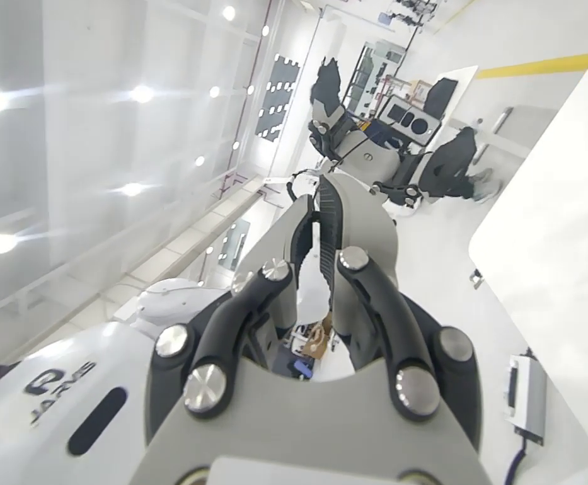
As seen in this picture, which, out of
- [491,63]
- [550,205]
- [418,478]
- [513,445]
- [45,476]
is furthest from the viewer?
[491,63]

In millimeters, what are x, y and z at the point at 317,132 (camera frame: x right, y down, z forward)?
(22, -99, 235)

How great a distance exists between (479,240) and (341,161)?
573mm

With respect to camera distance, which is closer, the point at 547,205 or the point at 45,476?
the point at 45,476

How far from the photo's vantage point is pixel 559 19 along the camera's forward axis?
1525 millimetres

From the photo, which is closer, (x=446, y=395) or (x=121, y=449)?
(x=446, y=395)

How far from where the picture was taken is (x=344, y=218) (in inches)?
3.86

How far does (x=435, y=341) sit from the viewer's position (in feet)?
0.242

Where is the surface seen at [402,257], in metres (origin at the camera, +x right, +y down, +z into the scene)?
(1.180, 0.133, 3.025)

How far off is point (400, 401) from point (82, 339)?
514 millimetres

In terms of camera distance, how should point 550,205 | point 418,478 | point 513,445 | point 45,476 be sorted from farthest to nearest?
point 513,445
point 550,205
point 45,476
point 418,478

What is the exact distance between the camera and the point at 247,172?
8.870 m

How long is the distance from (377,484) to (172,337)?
0.178ft

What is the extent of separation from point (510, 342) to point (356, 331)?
165.1 centimetres

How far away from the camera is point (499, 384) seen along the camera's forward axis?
1.355 meters

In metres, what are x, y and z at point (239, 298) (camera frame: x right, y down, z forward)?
(-0.014, 0.014, 0.082)

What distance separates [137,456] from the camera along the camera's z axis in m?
0.381

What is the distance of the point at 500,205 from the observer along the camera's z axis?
608 millimetres

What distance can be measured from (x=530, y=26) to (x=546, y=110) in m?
1.126

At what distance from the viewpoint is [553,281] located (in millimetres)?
435

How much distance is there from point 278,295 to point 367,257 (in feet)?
0.093

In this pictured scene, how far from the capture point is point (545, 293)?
443 millimetres

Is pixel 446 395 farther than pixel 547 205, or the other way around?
pixel 547 205
